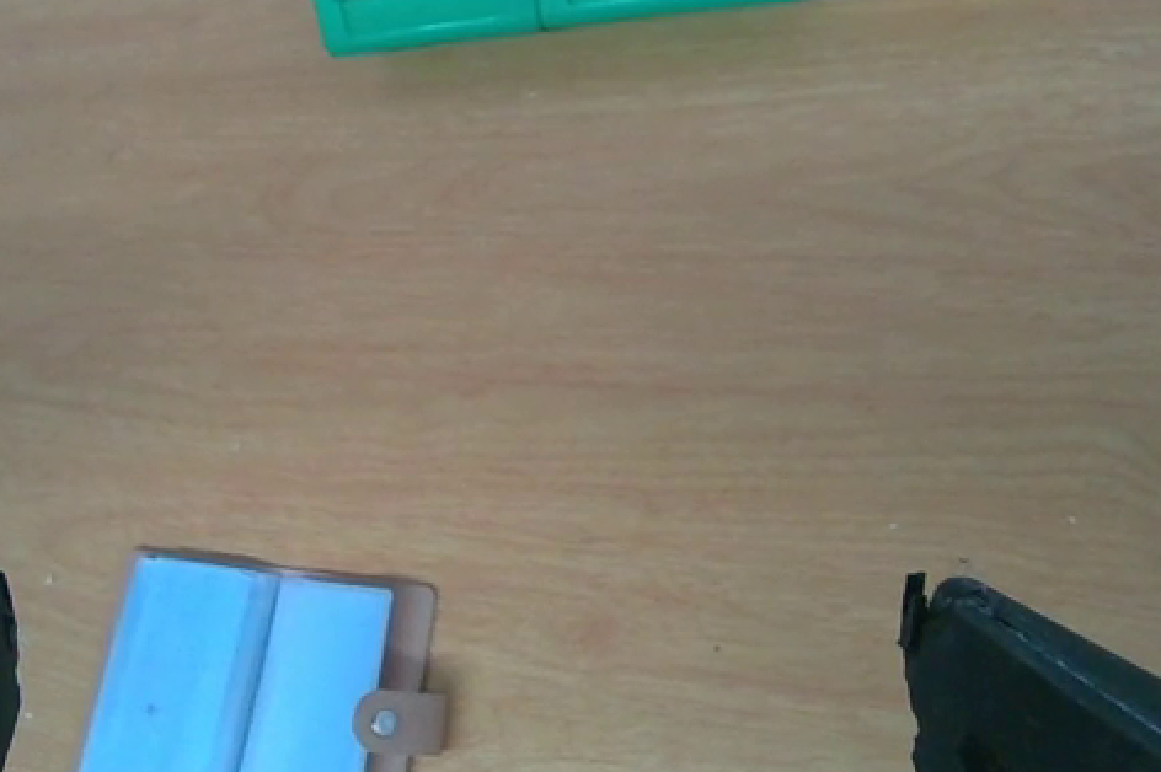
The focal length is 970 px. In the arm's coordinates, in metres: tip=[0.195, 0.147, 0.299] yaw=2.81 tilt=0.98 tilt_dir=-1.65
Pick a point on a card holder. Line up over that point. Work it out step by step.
Card holder: at (264, 701)
Spot straight below the gripper: (744, 752)
Gap right in the picture ≈ -0.186 m
Gap up in the picture ≈ 0.020 m
Picture right, in the arm's axes = (cos(yaw), sin(yaw)) = (cos(2.81), sin(2.81)) = (-0.946, 0.326)
Picture up, in the arm's axes = (-sin(yaw), cos(yaw)) = (-0.326, -0.946)
Move = gap right × picture right + gap up × picture up = -0.186 × (-0.946, 0.326) + 0.020 × (-0.326, -0.946) = (0.169, -0.080) m
Goal = tip + move = (0.195, 0.147) + (0.169, -0.080) = (0.364, 0.067) m
Distance to move = √(0.169² + (-0.080)²) = 0.187 m
Already lined up (within 0.02 m)? 0.187 ≥ 0.02, so no
